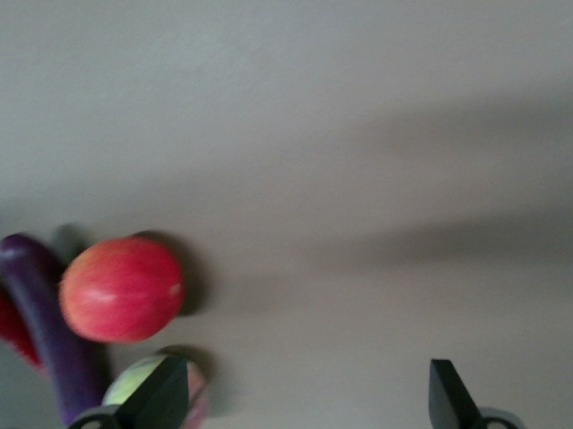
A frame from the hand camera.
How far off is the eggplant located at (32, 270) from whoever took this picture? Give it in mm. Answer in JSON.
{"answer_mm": 305}
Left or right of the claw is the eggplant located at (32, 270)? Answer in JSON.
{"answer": "left"}
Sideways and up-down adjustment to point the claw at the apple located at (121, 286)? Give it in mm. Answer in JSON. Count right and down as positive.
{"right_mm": -134, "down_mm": -1}
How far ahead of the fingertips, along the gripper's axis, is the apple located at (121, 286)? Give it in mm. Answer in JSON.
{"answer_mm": 113}
